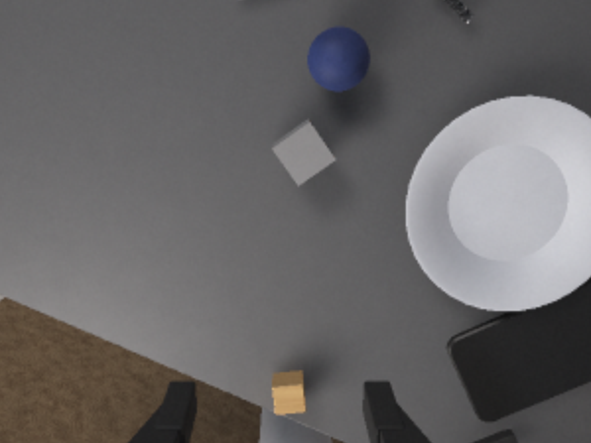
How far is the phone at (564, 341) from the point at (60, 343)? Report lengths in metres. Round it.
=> 0.77 metres
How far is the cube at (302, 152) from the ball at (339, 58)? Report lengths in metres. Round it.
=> 0.06 metres
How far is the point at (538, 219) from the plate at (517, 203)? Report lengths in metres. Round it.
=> 0.02 metres
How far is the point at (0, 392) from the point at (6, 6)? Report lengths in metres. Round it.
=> 0.57 metres
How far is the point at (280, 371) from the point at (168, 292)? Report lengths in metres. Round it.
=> 0.11 metres
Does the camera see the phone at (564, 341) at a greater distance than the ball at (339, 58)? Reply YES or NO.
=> YES
